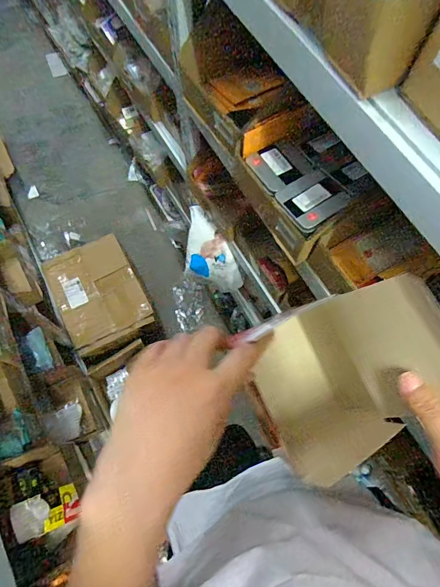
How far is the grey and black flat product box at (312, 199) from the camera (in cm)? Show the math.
Opposite edges: (289, 216), (337, 180)
Physical span ≈ 9.0 cm
Apparent span = √((337 - 289)² + (216 - 180)²) = 60 px
Focal length ≈ 370 px
Distance = focal length · physical span / apparent span = 370 · 9.0 / 60 = 55.5 cm
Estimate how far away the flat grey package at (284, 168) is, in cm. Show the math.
Opposite edges: (257, 177), (302, 152)
Physical span ≈ 8.2 cm
Apparent span = √((302 - 257)² + (177 - 152)²) = 51 px
Distance = focal length · physical span / apparent span = 370 · 8.2 / 51 = 59.5 cm
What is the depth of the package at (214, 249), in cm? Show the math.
Opposite edges: (189, 211), (243, 284)
Physical span ≈ 26.4 cm
Apparent span = √((243 - 189)² + (284 - 211)²) = 91 px
Distance = focal length · physical span / apparent span = 370 · 26.4 / 91 = 107.3 cm
